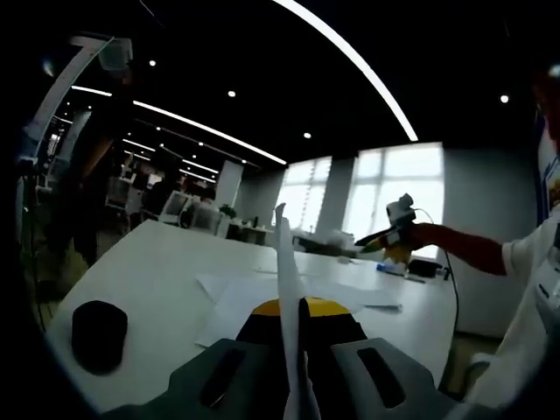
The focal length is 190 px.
**Range to the papers seen at column 254, row 293?**
1.2 ft

**Determine the distance from the surface at column 420, row 200 to the papers seen at column 254, row 293.**
9.0 ft

**Camera-to-surface at column 151, row 232 range?**
1.8 ft

